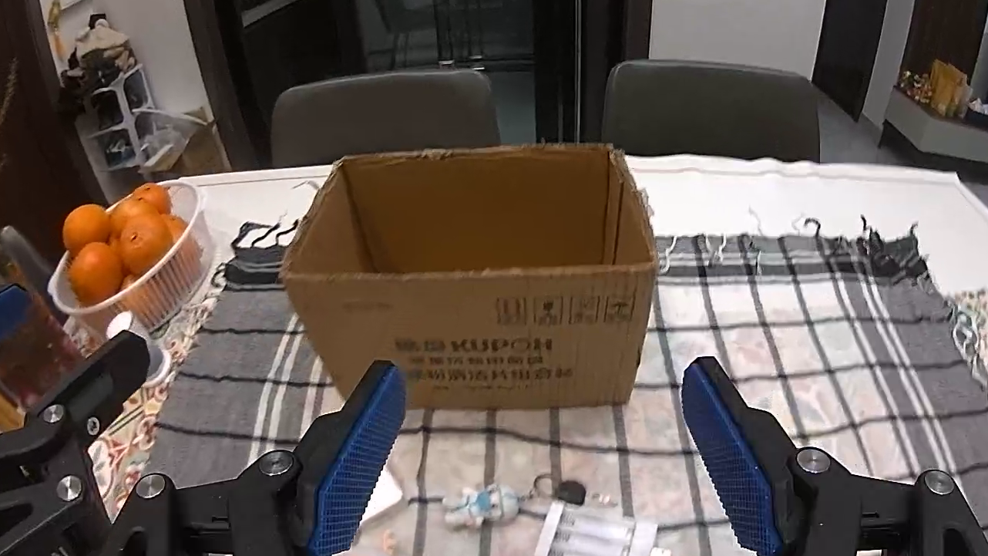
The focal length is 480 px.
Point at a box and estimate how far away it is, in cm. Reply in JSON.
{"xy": [550, 245], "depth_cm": 43.2}
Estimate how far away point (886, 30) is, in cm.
208.6
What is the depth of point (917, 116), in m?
1.892
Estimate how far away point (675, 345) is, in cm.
40.9
